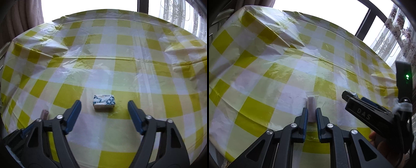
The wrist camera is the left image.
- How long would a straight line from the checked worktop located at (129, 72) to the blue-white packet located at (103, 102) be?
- 98 mm
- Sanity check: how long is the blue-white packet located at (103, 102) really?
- 35 mm
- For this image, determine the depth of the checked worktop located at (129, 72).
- 179 mm
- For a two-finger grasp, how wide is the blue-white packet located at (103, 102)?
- 22 mm
